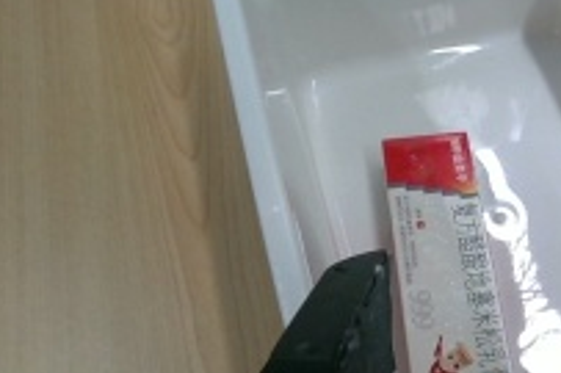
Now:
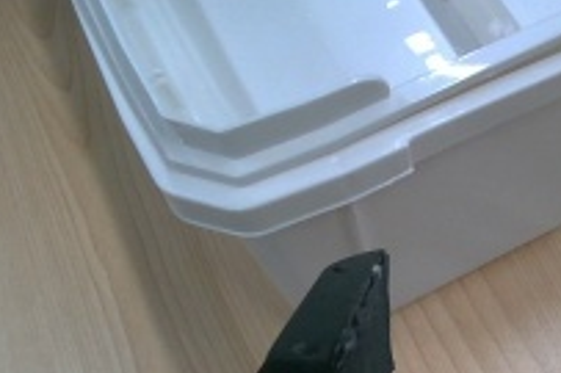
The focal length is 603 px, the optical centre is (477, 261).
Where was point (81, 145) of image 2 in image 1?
[199, 224]
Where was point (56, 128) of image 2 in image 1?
[177, 201]
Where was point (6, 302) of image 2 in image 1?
out of view
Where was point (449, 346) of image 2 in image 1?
out of view
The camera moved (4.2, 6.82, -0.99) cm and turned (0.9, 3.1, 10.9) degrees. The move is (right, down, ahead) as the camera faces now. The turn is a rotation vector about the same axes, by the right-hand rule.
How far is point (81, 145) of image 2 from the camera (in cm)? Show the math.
In image 1: (199, 224)
Lens distortion: small
Corrected for the turn = (199, 224) rotated by (-0.9, -3.1, -10.9) degrees = (157, 290)
Shift in y = 290 − 145 = 145 px
Pixels from centre = 290 − 261 = 29 px
Depth = (focal length × move down − pixels from centre × move ahead) ÷ shift = (603 × 6.82 − 29 × (-0.99)) ÷ 145 = (4112.46 − (-28.71)) ÷ 145 = 4141.17 ÷ 145 = 28.6 cm
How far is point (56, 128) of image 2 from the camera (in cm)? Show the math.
In image 1: (177, 201)
Lens distortion: small
Corrected for the turn = (177, 201) rotated by (-0.9, -3.1, -10.9) degrees = (130, 271)
Shift in y = 271 − 128 = 143 px
Pixels from centre = 271 − 261 = 10 px
Depth = (focal length × move down − pixels from centre × move ahead) ÷ shift = (603 × 6.82 − 10 × (-0.99)) ÷ 143 = (4112.46 − (-9.9)) ÷ 143 = 4122.36 ÷ 143 = 28.8 cm
